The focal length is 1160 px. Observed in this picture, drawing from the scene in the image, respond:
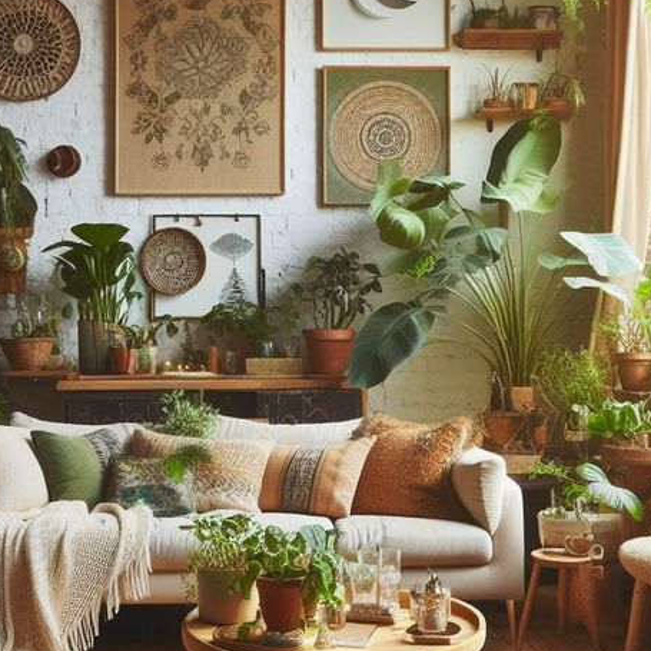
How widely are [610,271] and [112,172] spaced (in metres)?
2.80

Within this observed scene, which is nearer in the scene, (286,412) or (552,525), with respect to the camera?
(552,525)

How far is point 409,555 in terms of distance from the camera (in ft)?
14.7

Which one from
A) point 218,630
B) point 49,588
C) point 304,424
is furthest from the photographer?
point 304,424

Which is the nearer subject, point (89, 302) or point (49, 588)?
point (49, 588)

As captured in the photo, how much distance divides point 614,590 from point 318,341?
206 centimetres

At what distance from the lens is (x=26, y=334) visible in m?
6.18

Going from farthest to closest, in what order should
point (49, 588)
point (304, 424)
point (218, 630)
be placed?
point (304, 424), point (49, 588), point (218, 630)

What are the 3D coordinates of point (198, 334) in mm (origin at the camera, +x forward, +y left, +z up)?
(6488, 713, -49)

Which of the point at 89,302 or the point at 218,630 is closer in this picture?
the point at 218,630

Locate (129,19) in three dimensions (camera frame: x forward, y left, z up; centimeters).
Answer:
(650, 109, 170)

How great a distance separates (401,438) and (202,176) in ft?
7.47

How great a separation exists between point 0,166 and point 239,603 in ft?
11.6

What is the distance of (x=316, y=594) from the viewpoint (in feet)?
10.5

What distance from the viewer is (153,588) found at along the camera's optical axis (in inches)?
171

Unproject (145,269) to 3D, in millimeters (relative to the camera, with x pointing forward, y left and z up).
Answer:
(6468, 1004, 310)

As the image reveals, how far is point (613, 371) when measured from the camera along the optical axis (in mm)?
5819

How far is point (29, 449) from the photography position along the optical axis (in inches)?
188

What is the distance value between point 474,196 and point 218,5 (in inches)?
70.1

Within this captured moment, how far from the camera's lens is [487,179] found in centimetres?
639

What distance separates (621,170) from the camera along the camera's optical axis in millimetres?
5891

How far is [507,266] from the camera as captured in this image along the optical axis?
20.9 feet

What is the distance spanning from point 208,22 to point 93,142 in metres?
0.92
